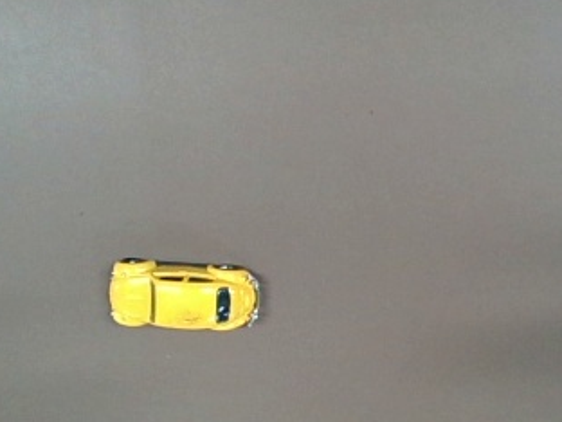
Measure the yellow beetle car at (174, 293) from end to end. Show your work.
Physical size ≈ 10.5 cm
Edge pixels: (110, 290), (257, 299)
Apparent size = √((257 - 110)² + (299 - 290)²) = 147 px
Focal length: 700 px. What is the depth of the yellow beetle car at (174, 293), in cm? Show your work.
Depth = focal length × physical size / apparent size = 700 × 10.5 / 147 = 50.0 cm
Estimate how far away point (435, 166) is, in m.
0.502
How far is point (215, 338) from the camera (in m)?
0.529
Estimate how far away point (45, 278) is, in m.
0.523
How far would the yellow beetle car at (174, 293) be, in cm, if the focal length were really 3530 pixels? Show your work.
Depth = focal length × physical size / apparent size = 3530 × 10.5 / 147 = 252.1 cm
